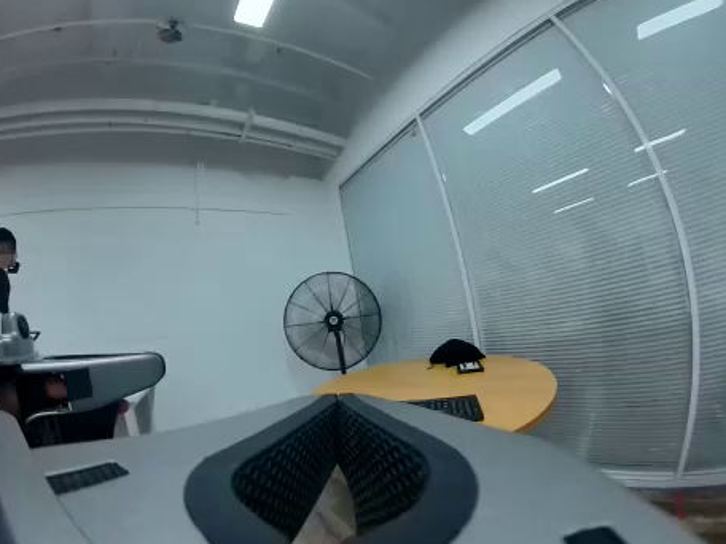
The estimated width of the fan is 0.7 metres.
The camera is separated from the fan by 1.8 metres.
